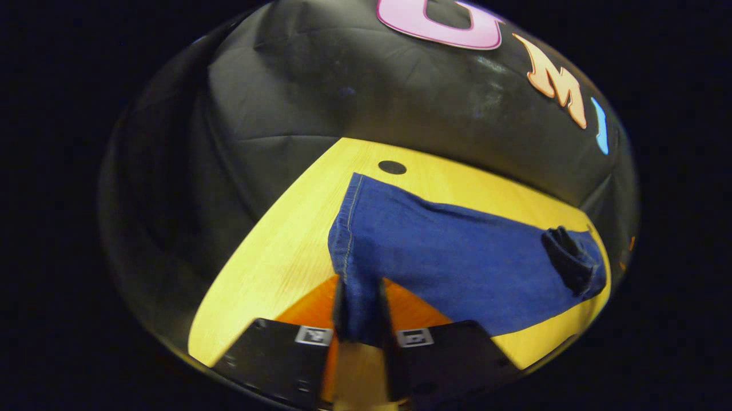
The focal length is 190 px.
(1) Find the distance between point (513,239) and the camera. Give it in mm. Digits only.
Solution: 197
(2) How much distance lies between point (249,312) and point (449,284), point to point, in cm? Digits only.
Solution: 18.1
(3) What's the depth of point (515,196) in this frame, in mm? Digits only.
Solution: 342
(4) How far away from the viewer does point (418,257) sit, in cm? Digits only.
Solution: 16.7
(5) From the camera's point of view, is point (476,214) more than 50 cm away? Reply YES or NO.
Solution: NO.
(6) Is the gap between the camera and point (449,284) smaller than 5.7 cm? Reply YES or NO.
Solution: NO.
